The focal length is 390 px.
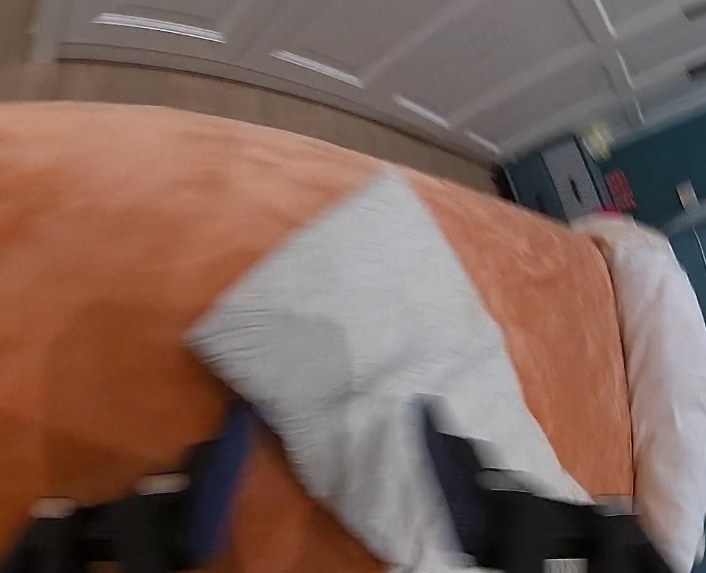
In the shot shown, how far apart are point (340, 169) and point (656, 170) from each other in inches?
75.19

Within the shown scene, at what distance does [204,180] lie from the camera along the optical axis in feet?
0.48

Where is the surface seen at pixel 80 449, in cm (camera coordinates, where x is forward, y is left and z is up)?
(8.9, 8.2, -4.8)

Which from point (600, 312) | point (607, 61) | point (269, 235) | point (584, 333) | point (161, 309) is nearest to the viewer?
point (161, 309)

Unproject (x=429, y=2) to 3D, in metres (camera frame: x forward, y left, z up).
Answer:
(0.699, -0.179, 0.649)

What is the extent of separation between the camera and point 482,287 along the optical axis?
0.27 m

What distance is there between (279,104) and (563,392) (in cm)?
96.9

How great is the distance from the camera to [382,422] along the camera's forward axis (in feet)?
0.47

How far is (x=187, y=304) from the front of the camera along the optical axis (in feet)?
0.42

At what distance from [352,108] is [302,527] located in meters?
1.17

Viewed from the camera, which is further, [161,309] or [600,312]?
[600,312]

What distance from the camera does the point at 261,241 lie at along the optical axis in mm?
157

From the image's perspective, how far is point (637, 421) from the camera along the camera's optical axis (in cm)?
66.3

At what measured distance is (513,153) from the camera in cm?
156.3

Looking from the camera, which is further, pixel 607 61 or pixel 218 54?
pixel 607 61

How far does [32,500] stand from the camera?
7.2 cm

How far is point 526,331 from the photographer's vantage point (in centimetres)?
30.0

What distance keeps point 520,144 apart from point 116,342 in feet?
5.58

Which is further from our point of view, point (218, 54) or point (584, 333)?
point (218, 54)

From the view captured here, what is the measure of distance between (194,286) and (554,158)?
1738 millimetres

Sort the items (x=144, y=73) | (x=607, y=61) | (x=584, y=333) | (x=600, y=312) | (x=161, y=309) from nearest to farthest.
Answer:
(x=161, y=309) < (x=584, y=333) < (x=600, y=312) < (x=144, y=73) < (x=607, y=61)

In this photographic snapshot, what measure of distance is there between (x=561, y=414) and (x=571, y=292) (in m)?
0.17

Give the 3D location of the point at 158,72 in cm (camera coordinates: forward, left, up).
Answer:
(74.5, 45.5, 52.4)
